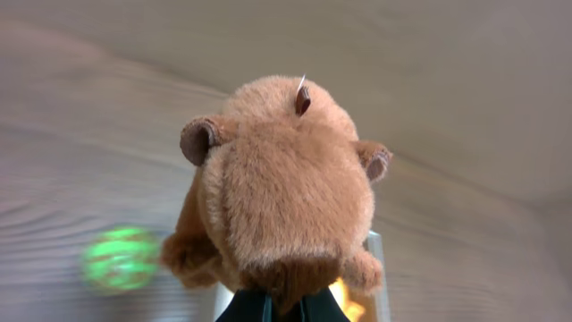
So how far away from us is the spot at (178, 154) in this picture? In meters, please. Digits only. 0.410
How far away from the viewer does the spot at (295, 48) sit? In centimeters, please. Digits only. 42.1
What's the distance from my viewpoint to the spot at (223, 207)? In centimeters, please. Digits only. 7.2
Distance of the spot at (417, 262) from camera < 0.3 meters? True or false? False.
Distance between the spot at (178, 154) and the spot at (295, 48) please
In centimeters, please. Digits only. 22.6
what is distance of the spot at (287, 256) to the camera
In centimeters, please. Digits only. 6.7
